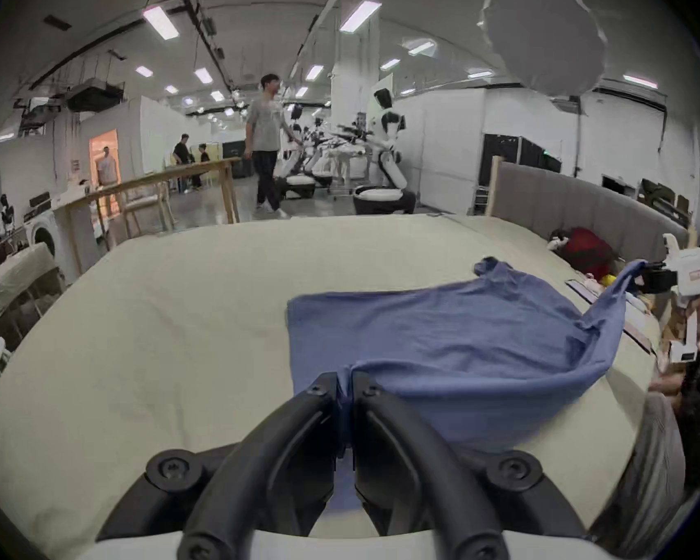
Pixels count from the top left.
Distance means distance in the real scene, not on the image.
Euclidean pixel (423, 210)–pixel (235, 407) = 11.2 ft.
pixel (178, 256) distance from viewpoint = 2.0 ft.
depth reading for pixel (411, 181) = 11.2 ft.
